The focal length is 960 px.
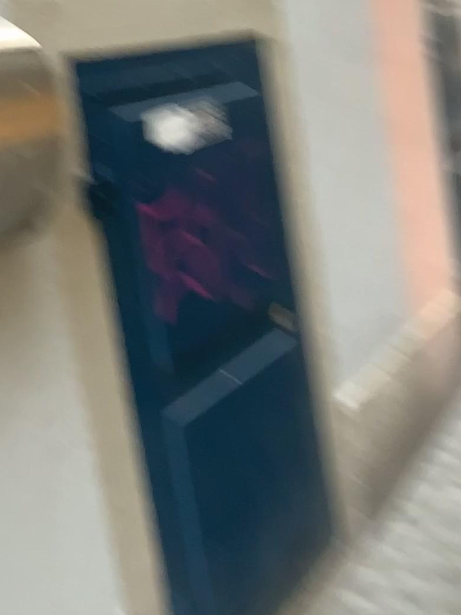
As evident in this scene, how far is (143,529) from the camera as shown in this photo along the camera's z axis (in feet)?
5.64

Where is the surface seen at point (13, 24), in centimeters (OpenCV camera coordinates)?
(-33, -43, 142)

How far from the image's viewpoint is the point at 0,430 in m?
1.41

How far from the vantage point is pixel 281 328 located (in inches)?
85.3

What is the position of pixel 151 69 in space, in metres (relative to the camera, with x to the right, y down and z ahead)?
(-0.15, -0.45, 1.76)

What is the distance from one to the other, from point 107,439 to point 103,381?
99 millimetres

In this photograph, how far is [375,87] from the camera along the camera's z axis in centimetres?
269

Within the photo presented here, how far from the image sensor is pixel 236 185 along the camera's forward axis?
2.00m

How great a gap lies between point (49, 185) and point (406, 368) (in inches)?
64.4

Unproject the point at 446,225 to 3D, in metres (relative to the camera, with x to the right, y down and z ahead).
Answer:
(0.72, -0.27, 3.22)

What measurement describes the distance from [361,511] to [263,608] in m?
0.55

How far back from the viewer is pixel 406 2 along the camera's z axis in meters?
2.91

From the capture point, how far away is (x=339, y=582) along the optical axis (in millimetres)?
2395

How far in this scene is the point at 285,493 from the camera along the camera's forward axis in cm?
217

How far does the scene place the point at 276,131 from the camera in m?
2.16
